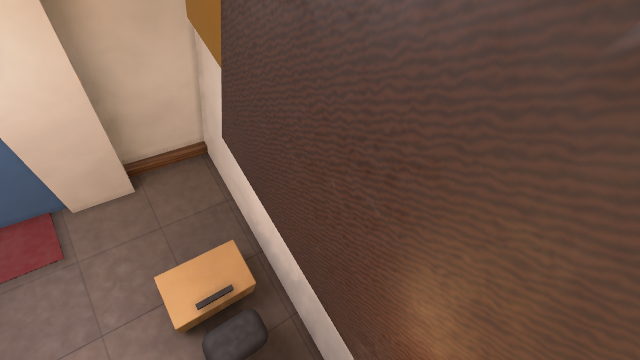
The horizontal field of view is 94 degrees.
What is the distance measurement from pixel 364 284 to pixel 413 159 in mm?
432

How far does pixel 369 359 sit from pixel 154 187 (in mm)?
1787

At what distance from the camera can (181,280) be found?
161.2 cm

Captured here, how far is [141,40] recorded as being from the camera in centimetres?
142.5

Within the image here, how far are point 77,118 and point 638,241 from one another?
181.2cm

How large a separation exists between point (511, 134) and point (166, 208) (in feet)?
6.86

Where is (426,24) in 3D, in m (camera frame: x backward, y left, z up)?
(-0.399, -0.142, 0.207)

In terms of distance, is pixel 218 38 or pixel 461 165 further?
pixel 218 38

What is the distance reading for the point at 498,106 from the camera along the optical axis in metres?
0.36

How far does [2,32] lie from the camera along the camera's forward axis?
98.0 cm

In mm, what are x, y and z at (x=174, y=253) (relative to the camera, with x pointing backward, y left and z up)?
(-1879, 913, -461)

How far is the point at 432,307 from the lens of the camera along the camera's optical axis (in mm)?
603

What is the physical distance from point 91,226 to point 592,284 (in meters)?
2.28

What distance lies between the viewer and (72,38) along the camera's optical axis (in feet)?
4.14

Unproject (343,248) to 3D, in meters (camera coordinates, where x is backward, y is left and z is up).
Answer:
(-0.820, -0.064, -0.188)

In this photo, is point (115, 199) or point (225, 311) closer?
point (225, 311)

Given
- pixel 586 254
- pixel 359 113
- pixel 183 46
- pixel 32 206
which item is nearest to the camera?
pixel 586 254

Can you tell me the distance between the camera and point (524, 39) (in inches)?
12.50

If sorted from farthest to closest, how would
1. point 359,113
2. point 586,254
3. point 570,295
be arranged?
1. point 359,113
2. point 570,295
3. point 586,254

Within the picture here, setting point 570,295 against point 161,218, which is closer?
point 570,295

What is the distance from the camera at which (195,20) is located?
1.17 metres

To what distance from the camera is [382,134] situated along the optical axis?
540 millimetres

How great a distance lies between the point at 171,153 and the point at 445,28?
2145 mm
